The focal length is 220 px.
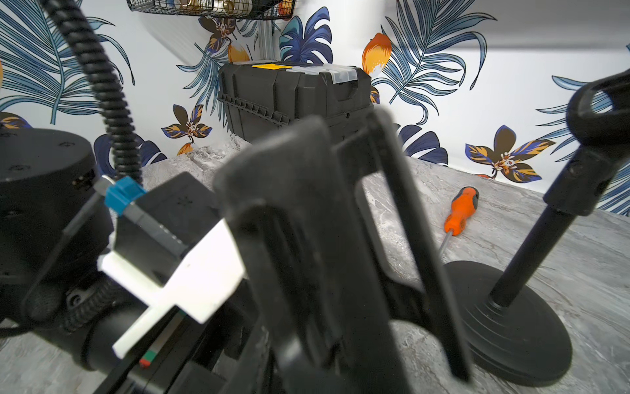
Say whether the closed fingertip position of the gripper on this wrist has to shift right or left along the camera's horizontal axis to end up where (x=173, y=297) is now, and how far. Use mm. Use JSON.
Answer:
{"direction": "left", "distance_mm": 53}

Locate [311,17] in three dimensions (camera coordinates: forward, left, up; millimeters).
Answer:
(615, -19, 458)

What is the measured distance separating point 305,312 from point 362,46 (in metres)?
0.645

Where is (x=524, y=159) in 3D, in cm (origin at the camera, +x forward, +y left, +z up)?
(43.9, -43.8, 6.3)

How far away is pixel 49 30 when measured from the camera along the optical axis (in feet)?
1.333

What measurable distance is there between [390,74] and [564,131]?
33.9 centimetres

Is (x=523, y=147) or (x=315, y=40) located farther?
(x=315, y=40)

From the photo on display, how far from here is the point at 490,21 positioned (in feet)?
1.298

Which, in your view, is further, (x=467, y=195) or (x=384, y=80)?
(x=384, y=80)

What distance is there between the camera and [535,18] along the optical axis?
1.188 feet

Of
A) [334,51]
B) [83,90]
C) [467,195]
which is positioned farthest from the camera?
[334,51]

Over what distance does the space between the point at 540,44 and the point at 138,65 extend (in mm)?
805

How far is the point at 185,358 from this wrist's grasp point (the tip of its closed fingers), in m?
0.068

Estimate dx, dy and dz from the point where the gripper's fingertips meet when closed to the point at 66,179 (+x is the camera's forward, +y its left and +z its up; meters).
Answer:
(0.019, 0.125, 0.057)

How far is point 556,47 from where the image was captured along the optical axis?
1.181 ft

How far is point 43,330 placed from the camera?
122mm

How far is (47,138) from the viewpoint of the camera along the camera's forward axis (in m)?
0.121

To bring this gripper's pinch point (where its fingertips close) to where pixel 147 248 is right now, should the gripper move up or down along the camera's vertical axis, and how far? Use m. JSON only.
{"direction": "up", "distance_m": 0.031}

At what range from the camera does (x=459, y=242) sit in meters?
0.318

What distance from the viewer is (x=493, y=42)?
40.4 cm

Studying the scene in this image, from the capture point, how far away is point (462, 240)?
0.321 m

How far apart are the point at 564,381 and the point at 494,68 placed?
1.492ft

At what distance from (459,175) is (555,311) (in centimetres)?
28.5

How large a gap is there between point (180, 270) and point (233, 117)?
62.1 centimetres

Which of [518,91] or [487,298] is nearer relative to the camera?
[487,298]

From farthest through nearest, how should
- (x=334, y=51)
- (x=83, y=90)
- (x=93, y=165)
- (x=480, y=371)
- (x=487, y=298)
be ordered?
(x=334, y=51)
(x=83, y=90)
(x=487, y=298)
(x=480, y=371)
(x=93, y=165)

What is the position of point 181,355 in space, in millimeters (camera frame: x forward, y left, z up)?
(110, 62, -76)
